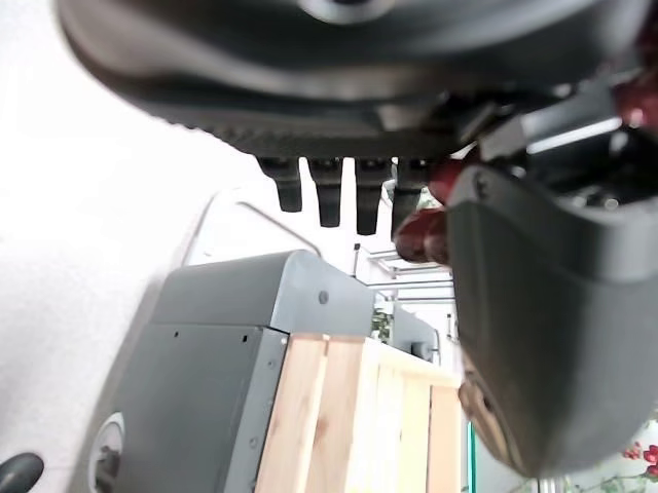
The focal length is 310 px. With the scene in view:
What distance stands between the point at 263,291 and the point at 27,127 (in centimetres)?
50.6

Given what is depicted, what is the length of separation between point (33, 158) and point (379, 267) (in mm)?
1120

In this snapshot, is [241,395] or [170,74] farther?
[241,395]

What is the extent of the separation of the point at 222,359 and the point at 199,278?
0.669 feet

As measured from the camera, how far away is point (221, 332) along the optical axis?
479 mm

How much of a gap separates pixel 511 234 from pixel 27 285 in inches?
28.59

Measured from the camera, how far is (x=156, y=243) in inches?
27.09

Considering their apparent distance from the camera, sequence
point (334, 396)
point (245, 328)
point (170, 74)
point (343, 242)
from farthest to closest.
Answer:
point (343, 242), point (245, 328), point (334, 396), point (170, 74)

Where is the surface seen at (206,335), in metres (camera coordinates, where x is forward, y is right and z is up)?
(0.500, -0.222, -0.124)

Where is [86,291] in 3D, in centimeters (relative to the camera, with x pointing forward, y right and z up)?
(58.1, -48.0, -6.2)

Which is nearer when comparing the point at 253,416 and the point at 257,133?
the point at 257,133

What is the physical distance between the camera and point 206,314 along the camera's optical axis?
1.726ft

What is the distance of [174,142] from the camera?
2.409 ft

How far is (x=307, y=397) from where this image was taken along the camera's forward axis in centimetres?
39.6

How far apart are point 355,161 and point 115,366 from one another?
723 millimetres

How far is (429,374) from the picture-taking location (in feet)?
2.12

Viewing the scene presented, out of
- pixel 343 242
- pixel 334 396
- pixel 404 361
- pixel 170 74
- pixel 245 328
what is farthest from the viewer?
pixel 343 242

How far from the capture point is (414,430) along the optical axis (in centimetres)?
66.7

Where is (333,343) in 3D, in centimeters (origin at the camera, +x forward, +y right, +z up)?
(40.9, -1.5, -11.3)

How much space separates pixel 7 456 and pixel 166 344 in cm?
27.5

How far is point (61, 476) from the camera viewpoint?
20.59 inches

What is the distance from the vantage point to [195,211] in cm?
76.6

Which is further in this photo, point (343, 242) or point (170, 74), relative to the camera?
point (343, 242)
